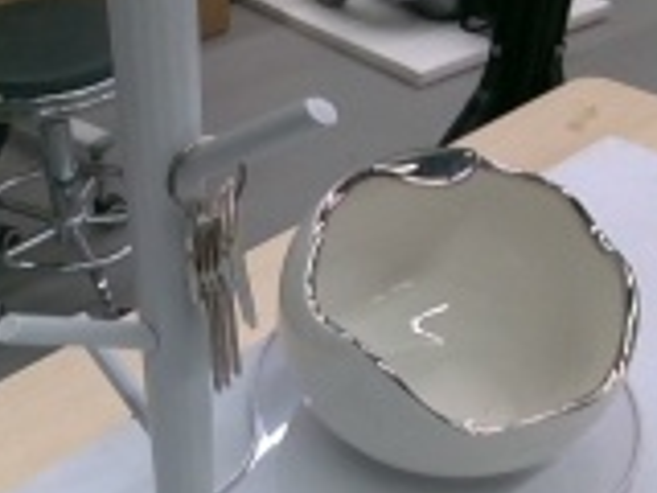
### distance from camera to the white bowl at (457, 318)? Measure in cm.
About 40.4 cm.

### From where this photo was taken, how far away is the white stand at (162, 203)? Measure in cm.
About 21.7 cm.

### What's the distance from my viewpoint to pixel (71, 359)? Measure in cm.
About 45.4 cm.

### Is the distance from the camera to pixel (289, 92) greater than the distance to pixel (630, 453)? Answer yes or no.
Yes.

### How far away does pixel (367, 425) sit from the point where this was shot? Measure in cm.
About 32.9 cm.

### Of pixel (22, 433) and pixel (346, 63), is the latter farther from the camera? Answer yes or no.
Yes.

